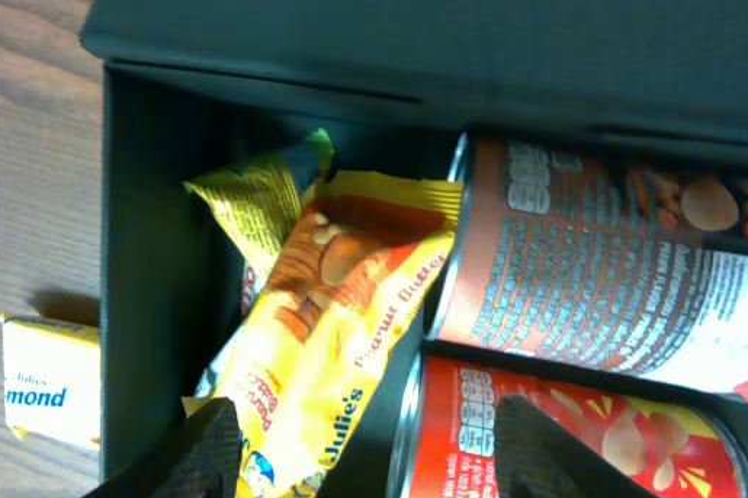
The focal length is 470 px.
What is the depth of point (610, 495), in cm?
6.0
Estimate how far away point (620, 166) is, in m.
0.128
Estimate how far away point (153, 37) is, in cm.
10.8
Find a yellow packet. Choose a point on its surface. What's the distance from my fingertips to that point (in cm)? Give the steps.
Where the fingertips would meet: at (359, 432), depth ≈ 9.5 cm
Yellow packet: at (366, 251), depth ≈ 13.6 cm
Ahead = object depth − fingertip depth = 13.6 − 9.5 = 4.1 cm
Right of the fingertips ≈ 0.2 cm
Down from the fingertips ≈ -3.7 cm
Total distance = √(ahead² + right² + down²) = √(4.1² + 0.2² + (-3.7)²) = 5.5 cm
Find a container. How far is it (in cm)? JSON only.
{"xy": [665, 445], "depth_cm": 14.3}
